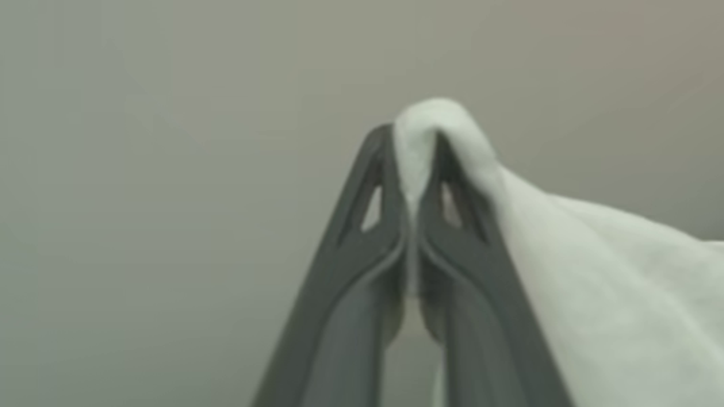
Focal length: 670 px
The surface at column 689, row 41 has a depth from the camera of 399 mm.
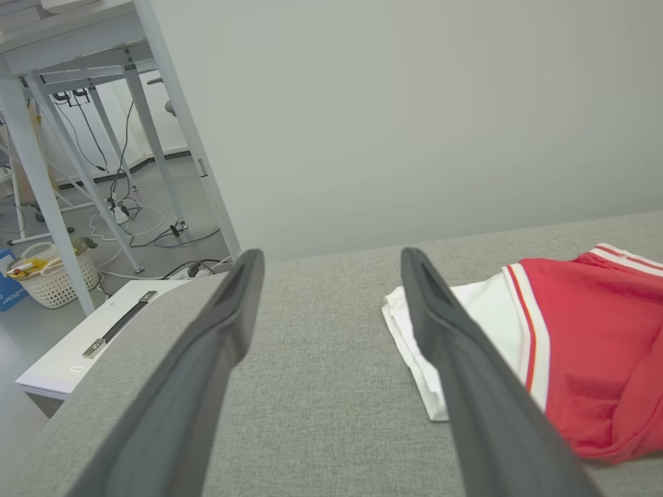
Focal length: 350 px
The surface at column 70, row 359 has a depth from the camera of 637 mm.
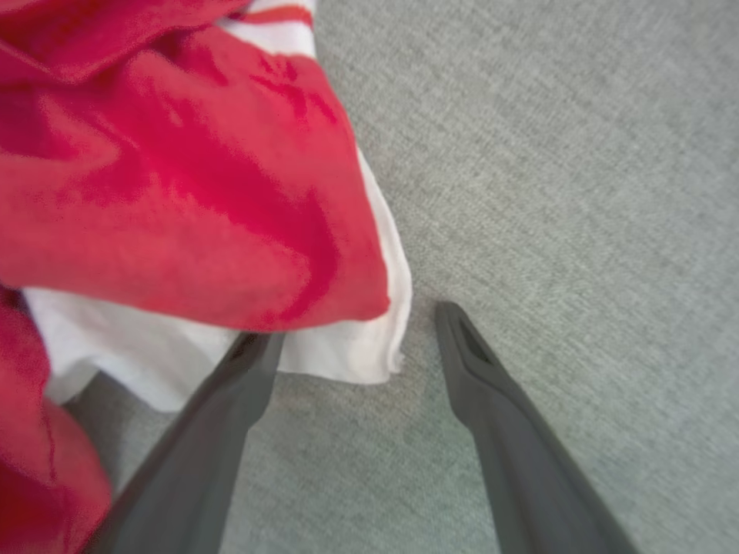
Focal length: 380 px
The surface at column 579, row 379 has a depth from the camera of 102 mm.
